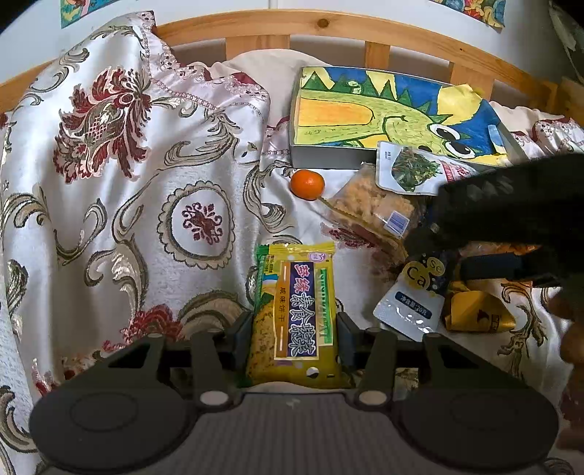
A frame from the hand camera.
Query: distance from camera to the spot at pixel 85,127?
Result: 0.202 m.
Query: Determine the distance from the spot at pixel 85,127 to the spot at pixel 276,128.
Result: 0.253 m.
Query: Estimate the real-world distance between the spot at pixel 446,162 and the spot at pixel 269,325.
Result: 0.245 m.
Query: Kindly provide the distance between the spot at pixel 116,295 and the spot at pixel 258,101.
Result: 0.291 m.
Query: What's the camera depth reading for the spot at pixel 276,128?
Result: 0.353 m.
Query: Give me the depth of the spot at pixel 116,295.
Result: 0.140 m.
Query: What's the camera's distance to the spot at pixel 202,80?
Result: 0.308 m.
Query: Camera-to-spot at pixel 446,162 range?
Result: 0.245 m.
